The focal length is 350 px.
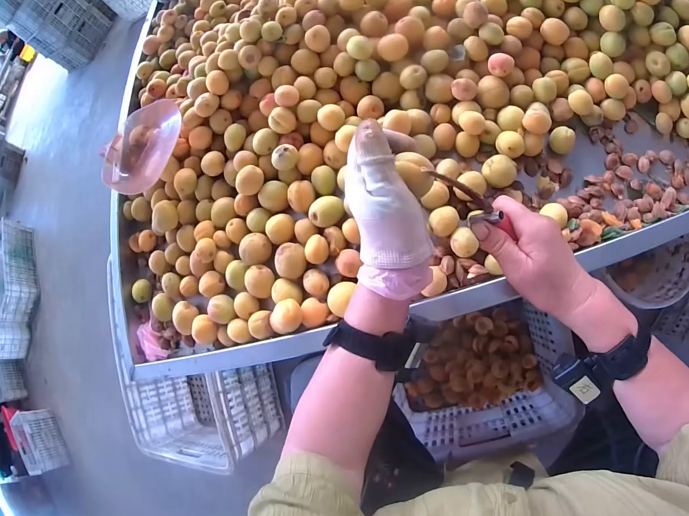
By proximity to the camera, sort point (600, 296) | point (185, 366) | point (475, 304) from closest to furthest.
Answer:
point (600, 296) → point (475, 304) → point (185, 366)

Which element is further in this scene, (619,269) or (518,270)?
(619,269)

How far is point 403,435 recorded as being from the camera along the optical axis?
0.40 metres

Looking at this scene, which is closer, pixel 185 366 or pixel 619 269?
pixel 185 366

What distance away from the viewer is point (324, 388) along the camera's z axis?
0.924 feet

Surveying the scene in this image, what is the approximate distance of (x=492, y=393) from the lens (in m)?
0.69

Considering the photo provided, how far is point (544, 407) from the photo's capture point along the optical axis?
1.822 ft

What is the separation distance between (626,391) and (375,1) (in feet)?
1.96

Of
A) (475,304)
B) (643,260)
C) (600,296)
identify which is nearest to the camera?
(600,296)

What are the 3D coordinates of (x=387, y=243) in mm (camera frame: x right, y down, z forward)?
(33, -11, 268)

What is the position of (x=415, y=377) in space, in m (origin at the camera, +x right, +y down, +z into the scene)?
(0.160, 0.289, 0.792)

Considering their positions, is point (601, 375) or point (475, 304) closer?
point (601, 375)

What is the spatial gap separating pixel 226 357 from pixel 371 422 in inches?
8.92

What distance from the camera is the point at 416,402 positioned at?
0.77m

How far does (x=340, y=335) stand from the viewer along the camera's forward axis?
29.9 cm

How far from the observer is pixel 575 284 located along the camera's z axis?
0.25m

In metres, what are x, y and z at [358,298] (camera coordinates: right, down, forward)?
(0.012, 0.035, 0.295)

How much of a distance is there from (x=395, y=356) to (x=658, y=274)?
686 mm

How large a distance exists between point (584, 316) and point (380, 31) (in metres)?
0.45

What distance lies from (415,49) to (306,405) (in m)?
0.46

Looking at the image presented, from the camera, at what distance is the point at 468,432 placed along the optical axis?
572mm

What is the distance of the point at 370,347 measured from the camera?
28.7 centimetres

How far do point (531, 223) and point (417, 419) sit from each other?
0.62 m
